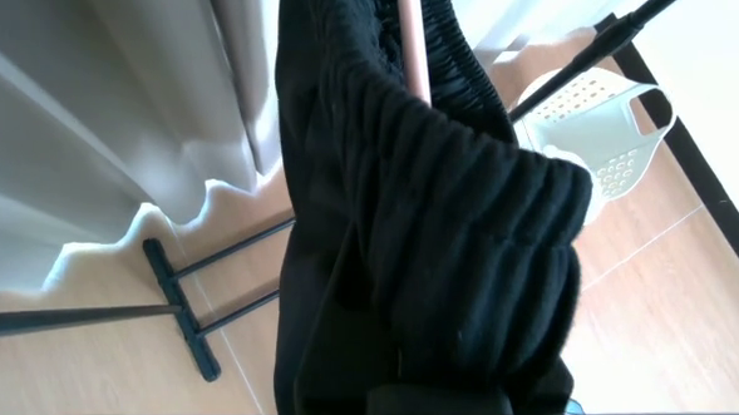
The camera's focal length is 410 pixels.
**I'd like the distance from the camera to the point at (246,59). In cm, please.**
about 60.2 cm

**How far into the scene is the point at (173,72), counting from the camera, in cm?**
about 56.6 cm

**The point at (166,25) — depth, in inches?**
about 18.8 in

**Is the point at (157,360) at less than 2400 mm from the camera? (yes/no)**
yes

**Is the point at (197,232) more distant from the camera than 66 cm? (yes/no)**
yes

